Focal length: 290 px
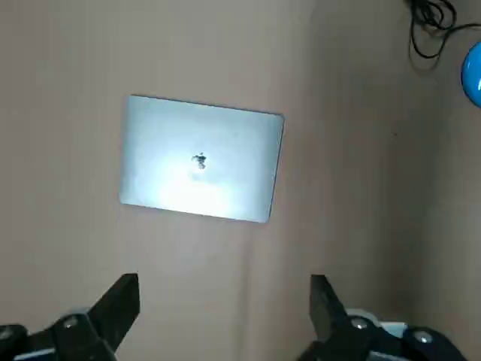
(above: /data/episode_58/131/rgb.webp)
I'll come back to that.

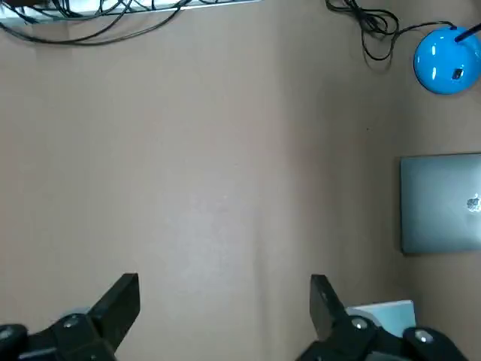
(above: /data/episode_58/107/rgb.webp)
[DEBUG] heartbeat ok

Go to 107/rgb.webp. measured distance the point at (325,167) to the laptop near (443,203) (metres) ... 0.27
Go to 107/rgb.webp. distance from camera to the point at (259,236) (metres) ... 0.66
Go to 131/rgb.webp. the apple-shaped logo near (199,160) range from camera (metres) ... 0.58
